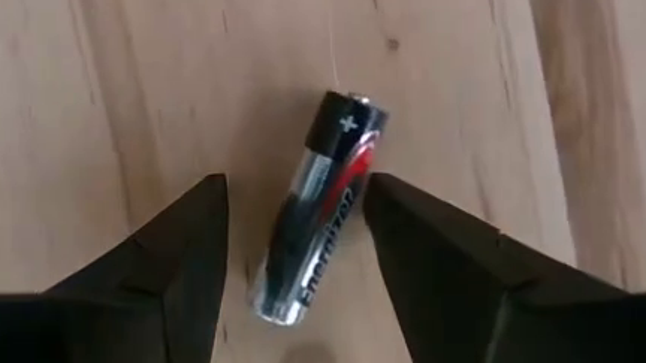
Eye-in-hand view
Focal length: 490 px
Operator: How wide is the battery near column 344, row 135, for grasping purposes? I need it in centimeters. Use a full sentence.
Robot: In reality, the battery near column 344, row 135 is 1.2 centimeters wide.
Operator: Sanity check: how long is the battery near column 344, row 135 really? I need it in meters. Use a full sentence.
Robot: The actual length of the battery near column 344, row 135 is close to 0.047 meters.
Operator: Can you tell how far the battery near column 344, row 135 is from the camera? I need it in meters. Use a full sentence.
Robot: Relative to the camera, the battery near column 344, row 135 sits at a depth of 0.089 meters.
